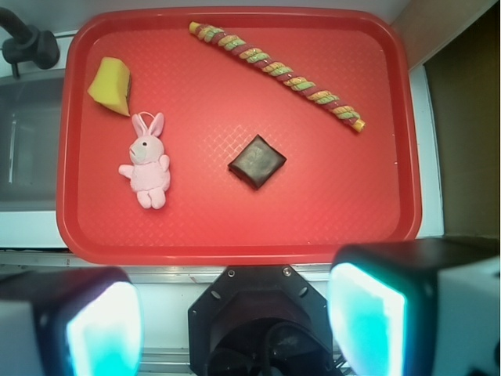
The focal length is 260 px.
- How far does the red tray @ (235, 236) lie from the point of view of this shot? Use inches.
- 11.4 inches.
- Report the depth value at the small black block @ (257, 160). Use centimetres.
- 27.4 centimetres.
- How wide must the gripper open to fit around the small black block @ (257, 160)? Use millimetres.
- 47 millimetres.
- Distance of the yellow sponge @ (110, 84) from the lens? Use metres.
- 0.272 metres.
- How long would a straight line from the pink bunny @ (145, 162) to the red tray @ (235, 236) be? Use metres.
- 0.125 metres.
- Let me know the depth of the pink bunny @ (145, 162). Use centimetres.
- 26.8 centimetres.
